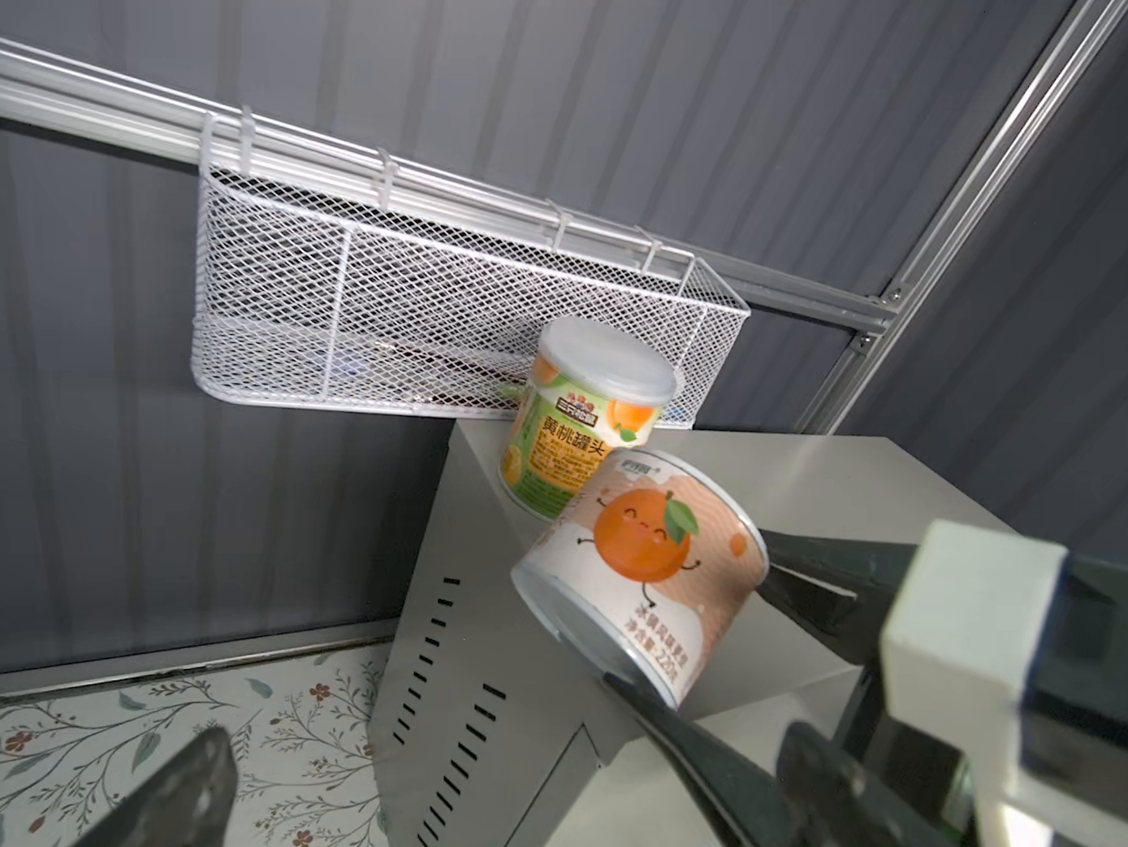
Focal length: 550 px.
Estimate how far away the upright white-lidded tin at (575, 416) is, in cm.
29.1
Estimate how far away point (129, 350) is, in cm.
38.9
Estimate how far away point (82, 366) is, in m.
0.382
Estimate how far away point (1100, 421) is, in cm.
54.5
